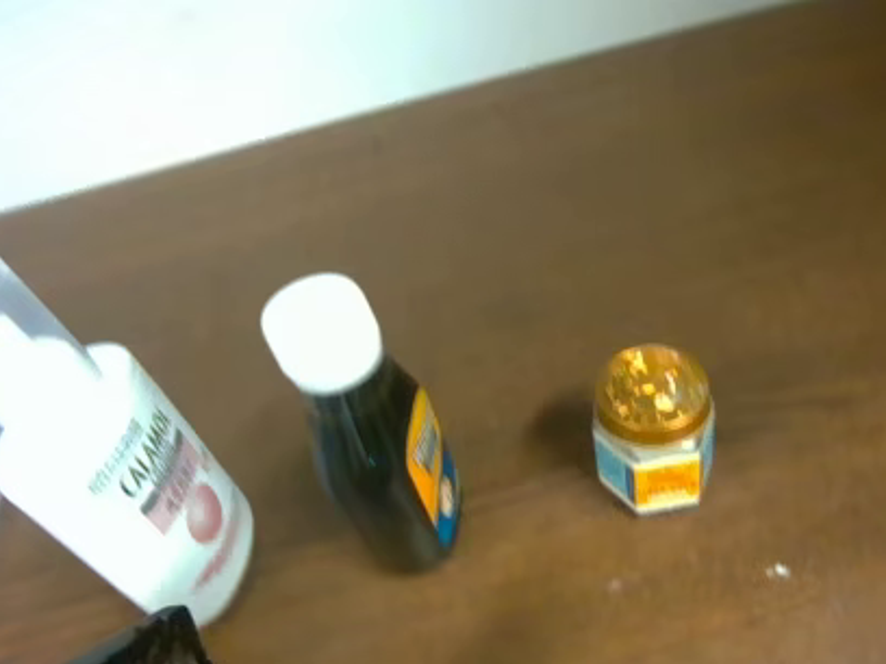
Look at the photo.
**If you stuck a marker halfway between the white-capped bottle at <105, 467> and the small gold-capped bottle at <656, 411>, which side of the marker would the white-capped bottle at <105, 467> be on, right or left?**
Left.

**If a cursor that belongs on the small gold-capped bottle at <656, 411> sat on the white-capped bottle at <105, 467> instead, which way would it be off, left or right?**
Left.

